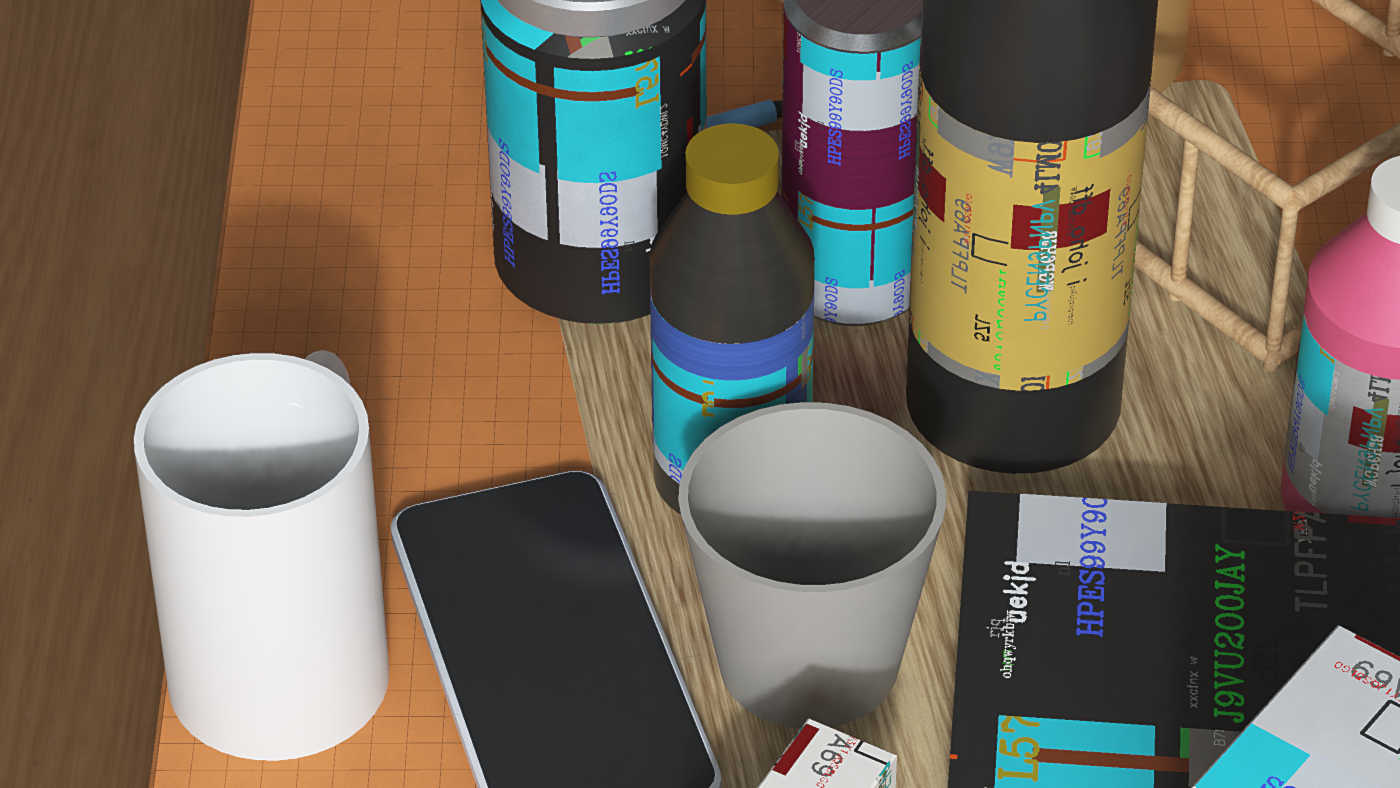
Looking through the camera, the mug at pixel (265, 576) is about 1.3 meters away.
Looking through the camera, the bottle at pixel (726, 299) is about 1.3 meters away.
Looking through the camera, the can at pixel (852, 149) is about 1.4 meters away.
